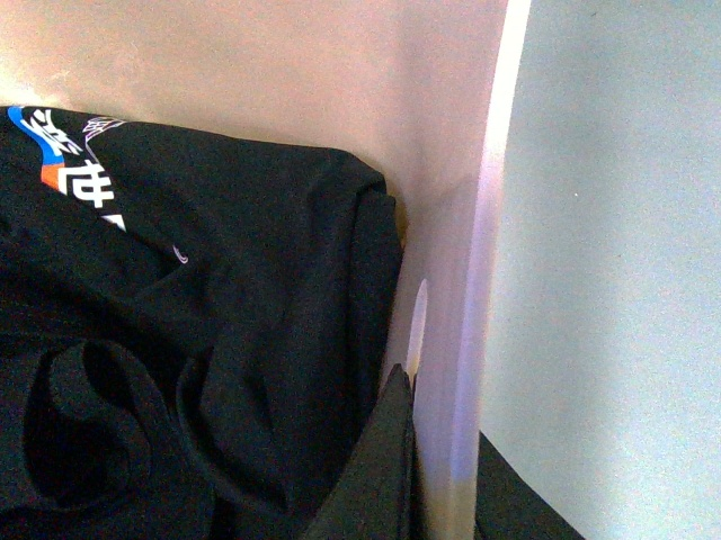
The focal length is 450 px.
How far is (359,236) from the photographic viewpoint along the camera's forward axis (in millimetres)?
179

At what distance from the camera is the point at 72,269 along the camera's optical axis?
224mm

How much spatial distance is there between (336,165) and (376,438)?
0.138m

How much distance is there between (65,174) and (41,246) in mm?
39

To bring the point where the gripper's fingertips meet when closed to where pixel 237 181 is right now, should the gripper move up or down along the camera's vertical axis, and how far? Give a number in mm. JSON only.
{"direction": "up", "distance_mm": 64}

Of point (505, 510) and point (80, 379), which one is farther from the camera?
point (80, 379)

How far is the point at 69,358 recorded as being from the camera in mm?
198

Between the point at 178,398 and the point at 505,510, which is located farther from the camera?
the point at 178,398

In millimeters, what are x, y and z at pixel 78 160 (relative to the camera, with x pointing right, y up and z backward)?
(-142, 58, -223)

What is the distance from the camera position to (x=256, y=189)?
0.649 feet

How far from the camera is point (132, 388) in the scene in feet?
0.670

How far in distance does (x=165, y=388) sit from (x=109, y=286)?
2.26 inches

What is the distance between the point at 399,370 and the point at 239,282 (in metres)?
0.126

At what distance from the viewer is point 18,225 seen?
22.4 cm

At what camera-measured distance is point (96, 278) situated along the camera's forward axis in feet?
0.719

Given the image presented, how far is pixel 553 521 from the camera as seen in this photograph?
2.39 inches

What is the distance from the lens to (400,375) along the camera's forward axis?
0.300ft

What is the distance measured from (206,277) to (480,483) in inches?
6.90

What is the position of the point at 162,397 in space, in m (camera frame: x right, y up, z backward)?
(-0.092, -0.057, -0.207)

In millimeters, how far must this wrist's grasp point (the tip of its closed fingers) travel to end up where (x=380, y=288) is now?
76

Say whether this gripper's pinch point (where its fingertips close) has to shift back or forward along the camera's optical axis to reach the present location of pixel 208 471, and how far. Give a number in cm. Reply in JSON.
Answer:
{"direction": "forward", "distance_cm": 7.7}

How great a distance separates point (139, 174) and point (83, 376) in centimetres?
9.5

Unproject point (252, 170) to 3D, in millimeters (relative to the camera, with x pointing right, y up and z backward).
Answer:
(-48, 47, -200)

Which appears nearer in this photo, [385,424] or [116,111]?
[385,424]

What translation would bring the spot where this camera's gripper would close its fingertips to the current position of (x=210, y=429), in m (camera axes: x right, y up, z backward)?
(-0.071, -0.042, -0.085)
